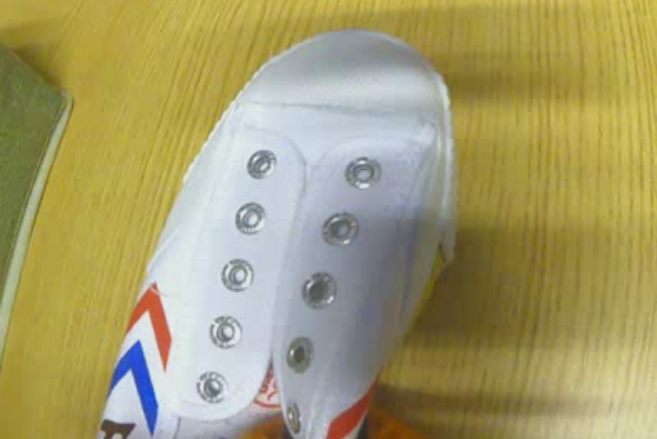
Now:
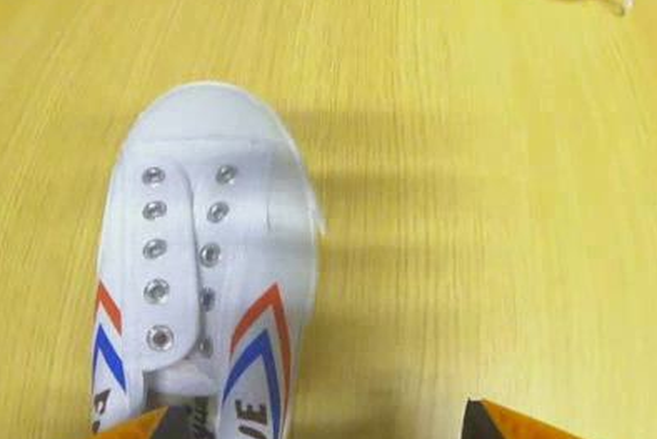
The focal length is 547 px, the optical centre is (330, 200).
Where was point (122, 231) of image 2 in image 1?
out of view
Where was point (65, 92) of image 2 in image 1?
[641, 21]
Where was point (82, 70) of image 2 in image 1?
out of view
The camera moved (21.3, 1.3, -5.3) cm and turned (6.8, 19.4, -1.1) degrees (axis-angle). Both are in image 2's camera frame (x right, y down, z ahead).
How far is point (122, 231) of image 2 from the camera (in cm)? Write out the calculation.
Same point in image 1: out of view, so can't triangulate
Depth by eye ~ 19.1 cm
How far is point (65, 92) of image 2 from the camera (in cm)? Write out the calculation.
Same point in image 1: (641, 21)
Lens distortion: too large to triangulate
Depth by eye ~ 28.8 cm
